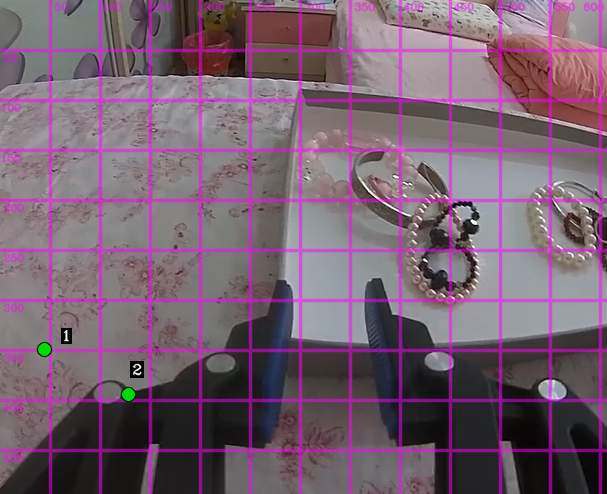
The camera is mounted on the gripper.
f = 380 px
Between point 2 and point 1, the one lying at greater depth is point 1.
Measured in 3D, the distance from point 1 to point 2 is 0.128 m.
